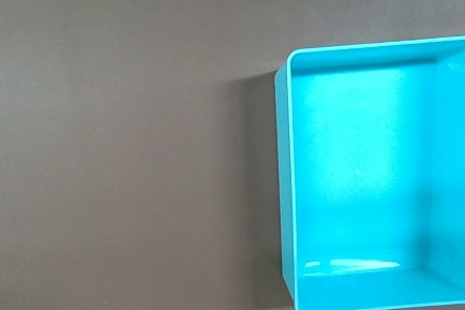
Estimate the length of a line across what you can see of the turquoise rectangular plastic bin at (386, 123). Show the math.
Real span ≈ 32.5 cm
Edges: (386, 43), (397, 306)
Apparent span = √((397 − 386)² + (306 − 43)²) = 263 px
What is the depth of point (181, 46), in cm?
55.5
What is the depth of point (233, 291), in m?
0.620
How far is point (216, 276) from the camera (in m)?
0.615
